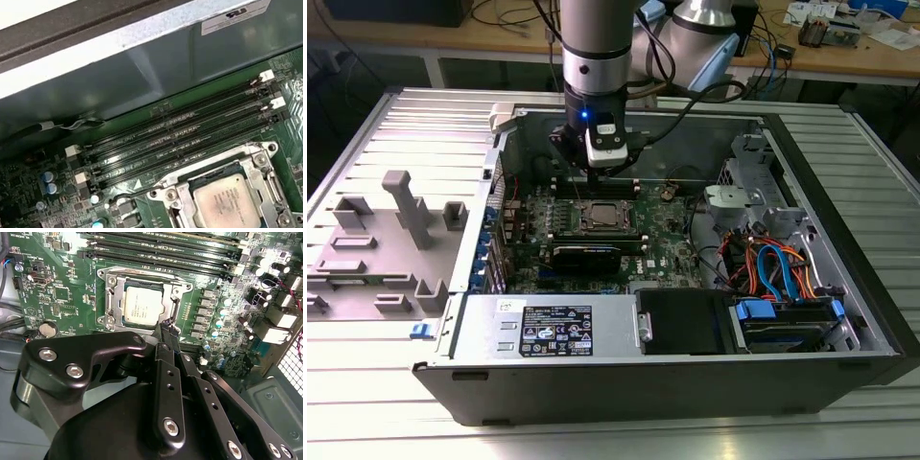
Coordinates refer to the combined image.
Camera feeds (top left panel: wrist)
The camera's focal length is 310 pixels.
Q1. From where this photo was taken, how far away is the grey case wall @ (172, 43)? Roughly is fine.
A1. 5 in

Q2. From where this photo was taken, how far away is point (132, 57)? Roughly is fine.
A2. 5 in

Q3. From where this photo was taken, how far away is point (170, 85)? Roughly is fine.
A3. 8 in

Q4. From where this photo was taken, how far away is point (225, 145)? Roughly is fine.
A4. 9 in

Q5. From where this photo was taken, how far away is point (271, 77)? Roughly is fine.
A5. 8 in

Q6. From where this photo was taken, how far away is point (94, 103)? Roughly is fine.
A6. 8 in

